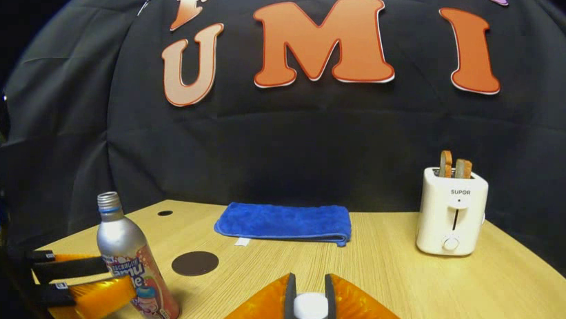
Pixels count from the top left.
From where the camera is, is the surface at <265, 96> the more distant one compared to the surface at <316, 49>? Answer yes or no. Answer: yes
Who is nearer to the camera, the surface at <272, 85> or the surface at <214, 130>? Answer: surface at <272, 85>
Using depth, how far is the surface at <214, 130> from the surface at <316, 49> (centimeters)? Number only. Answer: 39.3
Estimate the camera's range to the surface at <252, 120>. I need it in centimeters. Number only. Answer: 60.4
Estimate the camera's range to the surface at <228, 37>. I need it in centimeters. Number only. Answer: 58.1
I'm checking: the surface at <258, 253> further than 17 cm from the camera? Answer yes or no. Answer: yes
